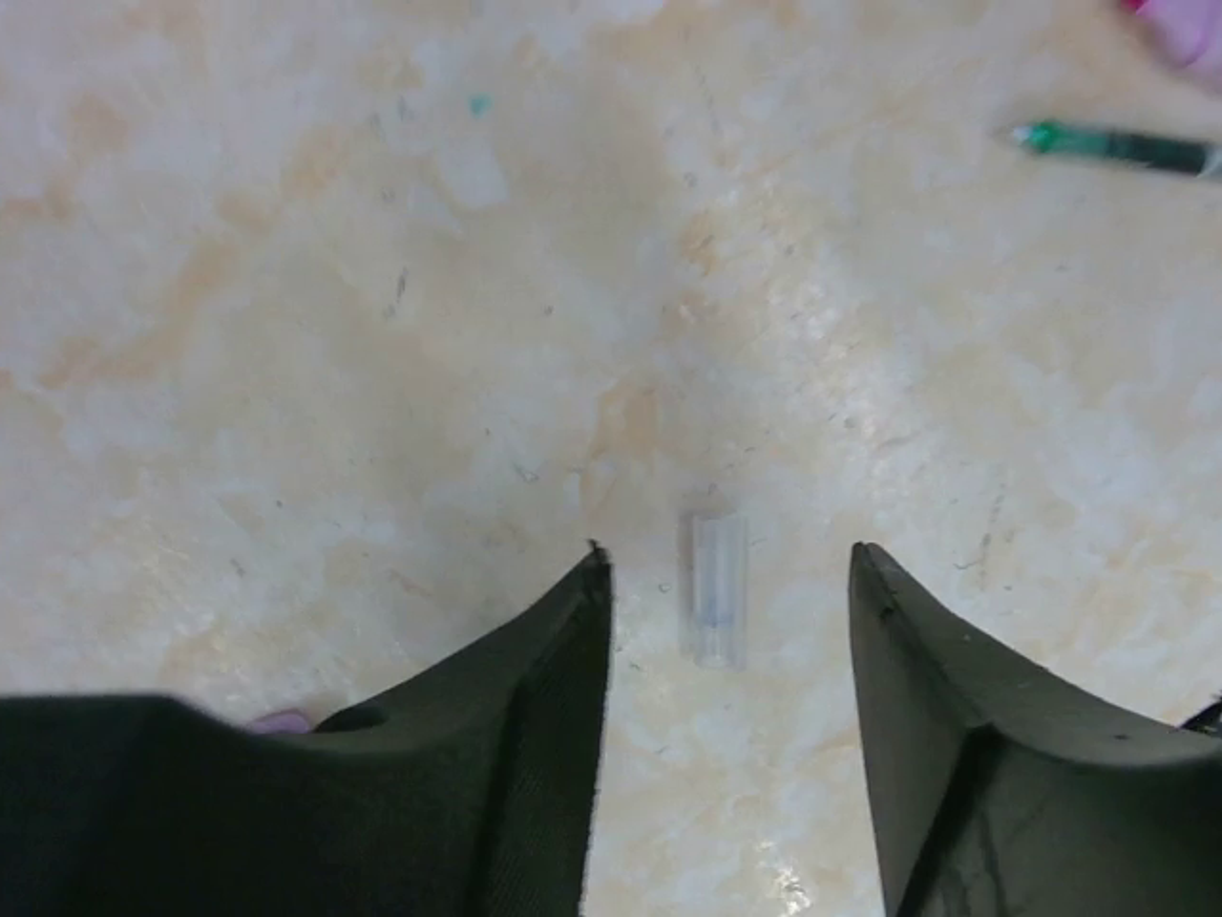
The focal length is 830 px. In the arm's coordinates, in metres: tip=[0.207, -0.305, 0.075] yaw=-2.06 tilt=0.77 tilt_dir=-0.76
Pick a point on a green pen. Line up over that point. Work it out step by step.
Green pen: pixel (1209, 161)
Where the gripper would land: (670, 499)
Offset right in the picture ≈ 0.152 m
Offset up in the picture ≈ 0.092 m
Picture right, in the arm's axes = (cos(yaw), sin(yaw)) = (cos(-2.06), sin(-2.06)) = (-0.470, -0.883)
Picture up, in the arm's axes = (-sin(yaw), cos(yaw)) = (0.883, -0.470)
Move = offset right × picture right + offset up × picture up = 0.152 × (-0.470, -0.883) + 0.092 × (0.883, -0.470) = (0.010, -0.177) m
Target = tip + move = (0.207, -0.305) + (0.010, -0.177) = (0.217, -0.482) m
Distance to move = √(0.010² + (-0.177)²) = 0.177 m
Lined up before moving (within 0.02 m)? 0.177 ≥ 0.02, so no
